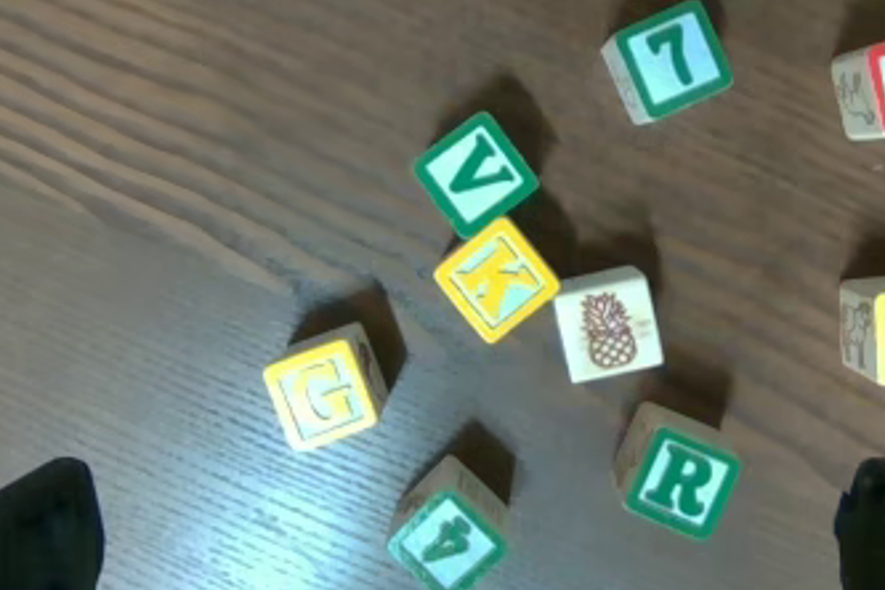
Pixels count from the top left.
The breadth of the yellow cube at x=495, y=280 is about 3.0cm.
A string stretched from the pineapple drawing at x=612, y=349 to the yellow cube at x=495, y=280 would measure 4.3cm.
